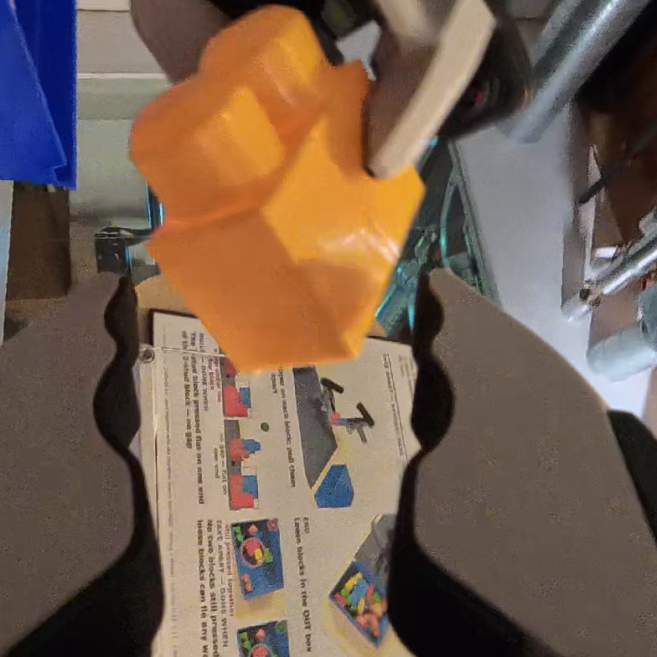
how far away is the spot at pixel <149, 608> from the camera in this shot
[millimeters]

about 77 mm

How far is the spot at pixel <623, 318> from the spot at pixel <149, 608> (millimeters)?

about 3549 mm

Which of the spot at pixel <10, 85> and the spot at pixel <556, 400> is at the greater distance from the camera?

the spot at pixel <10, 85>

